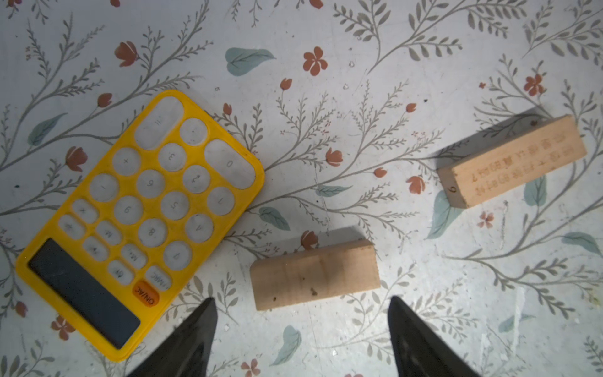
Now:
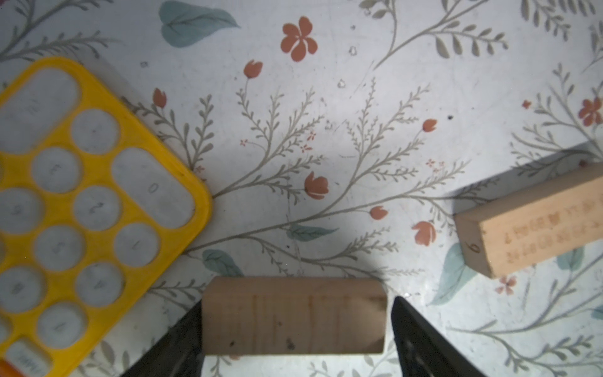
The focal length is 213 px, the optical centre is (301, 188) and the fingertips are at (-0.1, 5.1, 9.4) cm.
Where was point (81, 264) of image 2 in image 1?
[187, 215]
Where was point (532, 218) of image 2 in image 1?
[490, 162]
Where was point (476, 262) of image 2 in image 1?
[456, 200]
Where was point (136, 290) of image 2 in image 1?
[220, 231]
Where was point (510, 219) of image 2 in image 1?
[474, 164]
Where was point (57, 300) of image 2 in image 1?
[174, 239]
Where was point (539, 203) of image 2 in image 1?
[494, 150]
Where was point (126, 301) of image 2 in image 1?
[214, 239]
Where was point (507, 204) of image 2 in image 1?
[473, 156]
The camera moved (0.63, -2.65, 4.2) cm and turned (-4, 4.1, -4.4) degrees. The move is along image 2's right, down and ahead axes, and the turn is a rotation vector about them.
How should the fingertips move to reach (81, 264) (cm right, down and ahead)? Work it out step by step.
In image 1: (187, 215)
Lens distortion: small
Corrected for the turn = (187, 215) rotated by (4, -4.1, 4.4) degrees = (166, 191)
Shift in x = 166 − 81 = 85 px
Pixels from centre = 166 − 301 = -135 px
Depth = (focal length × move right − pixels from centre × move ahead) / shift = (213 × 0.63 − (-135) × 4.2) / 85 = (134.19 − (-567)) / 85 = 701.19 / 85 = 8.2 cm
Right of the camera ≈ -8.5 cm
Down from the camera ≈ 2.8 cm
Offset = (right, down, depth) − fingertips = (-8.5, 2.8, 8.2) − (-0.1, 5.1, 9.4) = (-8.4, -2.3, -1.2) cm
If I closed now, would that point be between the fingertips? no
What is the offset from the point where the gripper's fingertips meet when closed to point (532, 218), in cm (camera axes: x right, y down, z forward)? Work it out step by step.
In image 1: (490, 162)
Lens distortion: small
Corrected for the turn = (490, 162) rotated by (4, -4.1, 4.4) degrees = (468, 162)
Shift in x = 468 − 532 = -64 px
Pixels from centre = 468 − 301 = 167 px
Depth = (focal length × move right − pixels from centre × move ahead) / shift = (213 × 0.63 − 167 × 4.2) / (-64) = (134.19 − 701.4) / (-64) = -567.21 / (-64) = 8.9 cm
Right of the camera = (x − centre x) × depth / focal length = (532 − 301) × 8.9 / 213 = 9.7 cm
Down from the camera = (y − centre y) × depth / focal length = (218 − 188) × 8.9 / 213 = 1.3 cm
Offset = (right, down, depth) − fingertips = (9.7, 1.3, 8.9) − (-0.1, 5.1, 9.4) = (9.8, -3.8, -0.5) cm
If I closed now, would that point be between the fingertips? no
